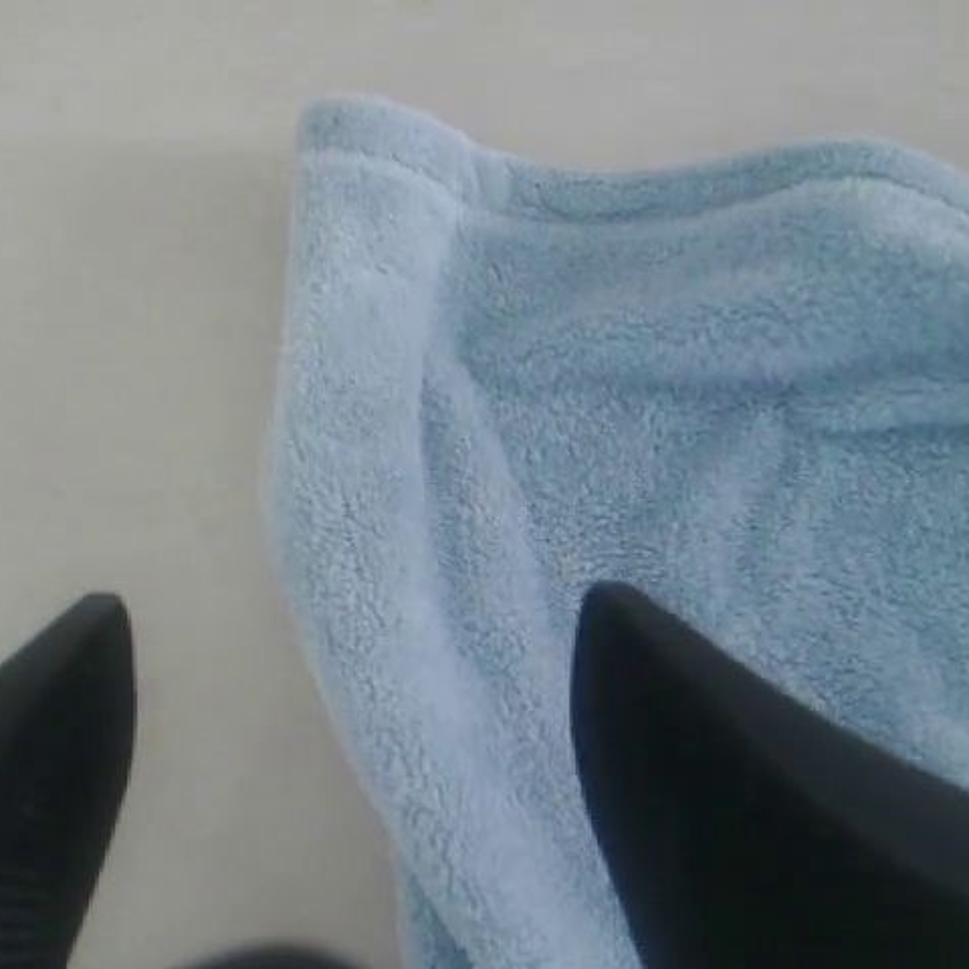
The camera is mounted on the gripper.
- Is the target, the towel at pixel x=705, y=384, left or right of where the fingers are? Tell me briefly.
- Right, as far as I can tell.
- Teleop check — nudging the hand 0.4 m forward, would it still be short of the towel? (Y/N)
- N
